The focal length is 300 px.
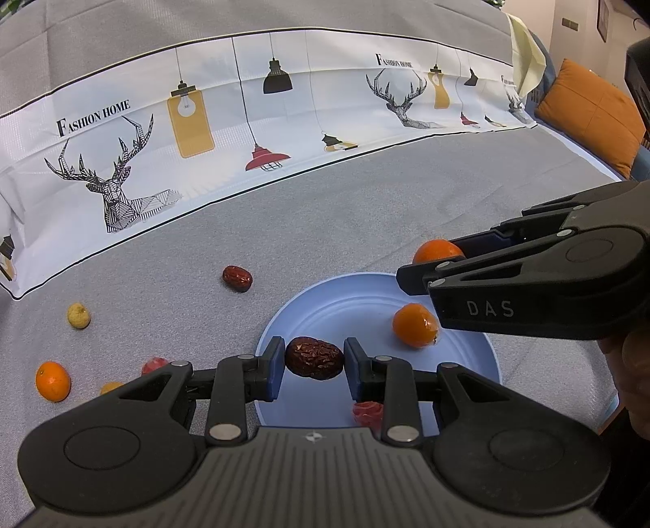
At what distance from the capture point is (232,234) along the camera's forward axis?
35.8 centimetres

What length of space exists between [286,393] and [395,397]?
166mm

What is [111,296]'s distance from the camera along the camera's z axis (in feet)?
0.933

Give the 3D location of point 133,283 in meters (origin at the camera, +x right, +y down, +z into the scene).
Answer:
(-0.210, 0.014, 0.300)

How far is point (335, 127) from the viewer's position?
556 millimetres

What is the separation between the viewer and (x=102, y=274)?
306 mm

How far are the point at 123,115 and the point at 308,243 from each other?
1.215 ft

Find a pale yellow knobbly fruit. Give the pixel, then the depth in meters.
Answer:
[78,316], 0.241 meters

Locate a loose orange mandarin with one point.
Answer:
(53, 381)

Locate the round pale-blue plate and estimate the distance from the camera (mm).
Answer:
[325, 300], 277 mm

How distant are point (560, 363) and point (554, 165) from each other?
2.084 ft

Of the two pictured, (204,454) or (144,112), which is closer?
(204,454)

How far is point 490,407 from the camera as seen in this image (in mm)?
63

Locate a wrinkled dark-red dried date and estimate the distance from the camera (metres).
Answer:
(313,358), 0.142 metres

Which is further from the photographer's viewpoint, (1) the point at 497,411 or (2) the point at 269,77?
(2) the point at 269,77

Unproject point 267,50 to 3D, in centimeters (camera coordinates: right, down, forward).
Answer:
(-8.7, -39.3, 42.8)

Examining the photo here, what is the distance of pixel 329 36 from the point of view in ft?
1.516

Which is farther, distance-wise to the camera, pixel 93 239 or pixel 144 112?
pixel 144 112

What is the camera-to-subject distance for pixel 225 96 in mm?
438

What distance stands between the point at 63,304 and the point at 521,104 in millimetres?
1407

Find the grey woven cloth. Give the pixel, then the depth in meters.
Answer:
(365,211), 0.395 meters

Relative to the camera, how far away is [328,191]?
425 millimetres
